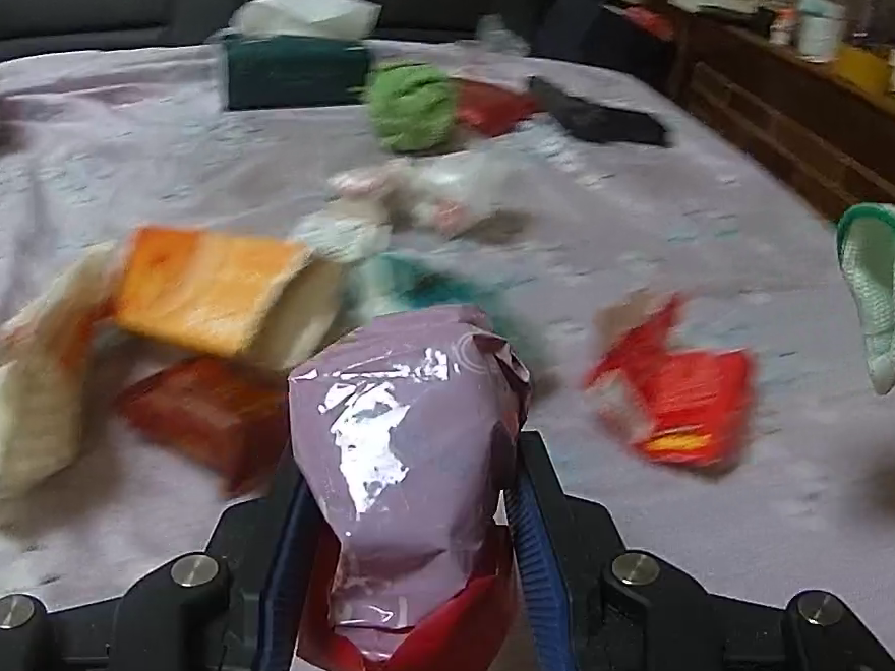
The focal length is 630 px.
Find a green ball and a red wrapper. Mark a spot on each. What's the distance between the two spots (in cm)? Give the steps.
Green ball: at (412, 106), depth ≈ 46.3 cm
Red wrapper: at (676, 401), depth ≈ 24.4 cm
Gap in the image plane ≈ 21.8 cm
Depth gap = 46.3 - 24.4 = 21.9 cm
Straight-line distance = sqrt(gap in the image plane^2 + depth gap^2) = sqrt(21.8^2 + 21.9^2) = 30.9 cm
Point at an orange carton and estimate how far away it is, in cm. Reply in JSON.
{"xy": [209, 294], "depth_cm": 22.0}
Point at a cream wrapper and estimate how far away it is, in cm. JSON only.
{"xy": [31, 416], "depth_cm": 17.1}
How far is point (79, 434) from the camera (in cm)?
20.8
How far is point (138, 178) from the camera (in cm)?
39.8
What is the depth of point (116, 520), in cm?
18.1
